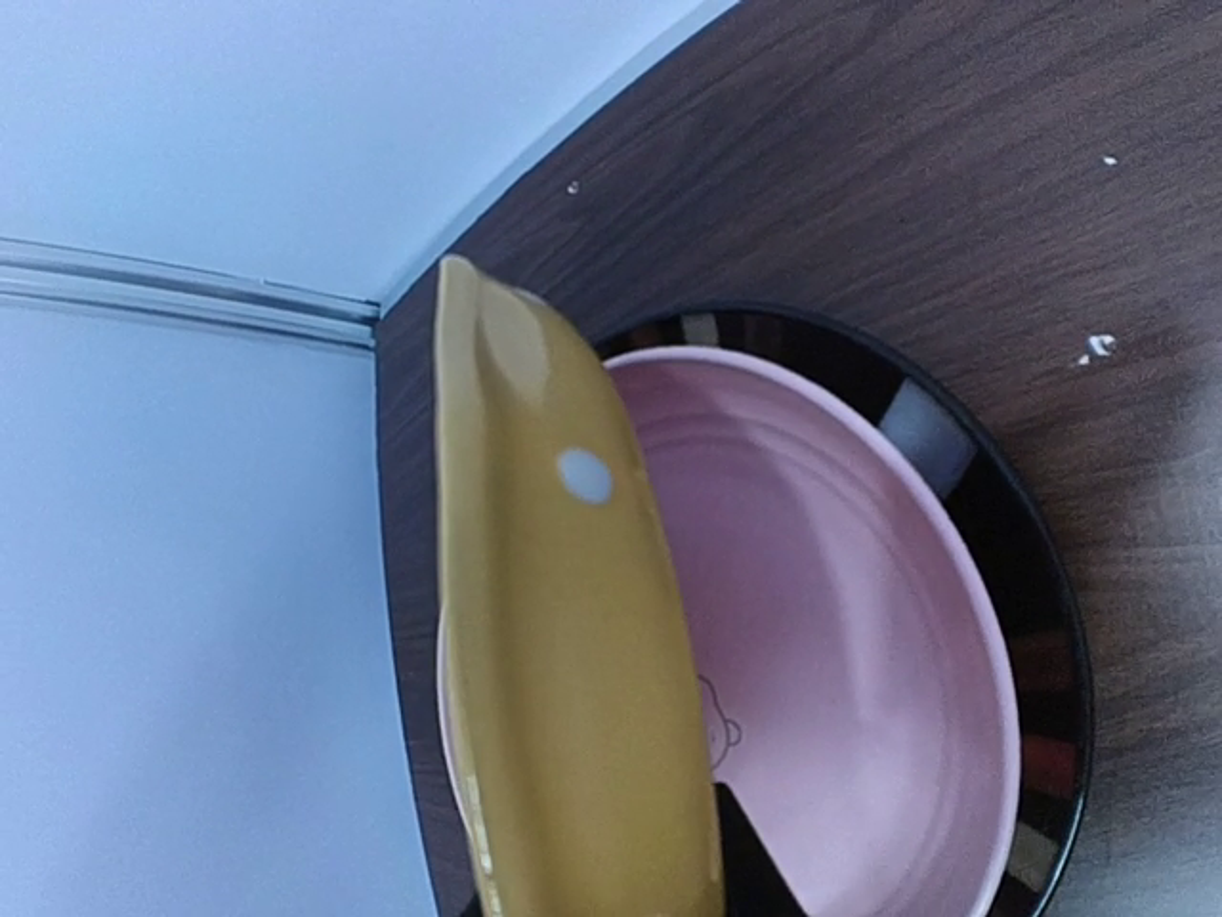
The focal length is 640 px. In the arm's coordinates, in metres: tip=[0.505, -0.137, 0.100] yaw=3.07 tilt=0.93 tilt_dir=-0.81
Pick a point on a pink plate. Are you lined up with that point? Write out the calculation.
Pink plate: at (850, 648)
Spot straight below the gripper: (849, 723)
Gap right in the image ≈ 0.001 m
Gap up in the image ≈ 0.019 m
Image right, in the arm's axes = (cos(yaw), sin(yaw)) = (cos(3.07), sin(3.07)) = (-0.997, 0.072)
Image up, in the arm's axes = (-sin(yaw), cos(yaw)) = (-0.072, -0.997)
Move = gap right * image right + gap up * image up = 0.001 * (-0.997, 0.072) + 0.019 * (-0.072, -0.997) = (-0.002, -0.019) m
Target = tip + move = (0.505, -0.137) + (-0.002, -0.019) = (0.503, -0.156) m
Distance to move = sqrt((-0.002)^2 + (-0.019)^2) = 0.019 m
Lined up (within 0.02 m)? 0.019 < 0.02, so yes
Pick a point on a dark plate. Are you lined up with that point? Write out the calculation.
Dark plate: at (892, 392)
Spot straight below the gripper: (849, 723)
Gap right in the image ≈ 0.021 m
Gap up in the image ≈ 0.077 m
Image right, in the arm's axes = (cos(yaw), sin(yaw)) = (cos(3.07), sin(3.07)) = (-0.997, 0.072)
Image up, in the arm's axes = (-sin(yaw), cos(yaw)) = (-0.072, -0.997)
Move = gap right * image right + gap up * image up = 0.021 * (-0.997, 0.072) + 0.077 * (-0.072, -0.997) = (-0.026, -0.075) m
Target = tip + move = (0.505, -0.137) + (-0.026, -0.075) = (0.479, -0.212) m
Distance to move = sqrt((-0.026)^2 + (-0.075)^2) = 0.079 m
Lined up (within 0.02 m)? 0.079 >= 0.02, so no
